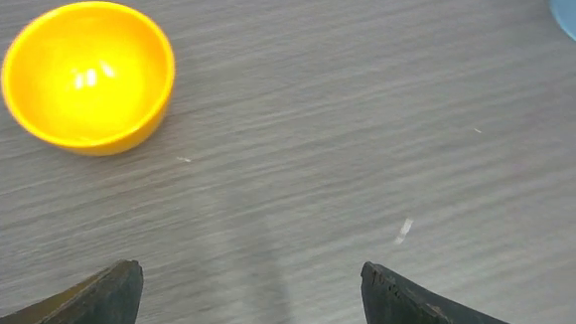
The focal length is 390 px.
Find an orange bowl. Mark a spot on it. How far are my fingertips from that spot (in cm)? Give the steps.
Where the fingertips would meet: pixel (250, 269), depth ≈ 14.9 cm
Orange bowl: pixel (86, 76), depth ≈ 29.8 cm
Ahead = object depth − fingertip depth = 29.8 − 14.9 = 14.9 cm
Right of the fingertips ≈ -12.9 cm
Down from the fingertips ≈ -13.0 cm
Straight-line distance = √(ahead² + right² + down²) = √(14.9² + (-12.9)² + (-13.0)²) = 23.6 cm
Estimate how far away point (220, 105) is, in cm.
31.8
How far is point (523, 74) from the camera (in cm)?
34.0
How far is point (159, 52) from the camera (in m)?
0.274
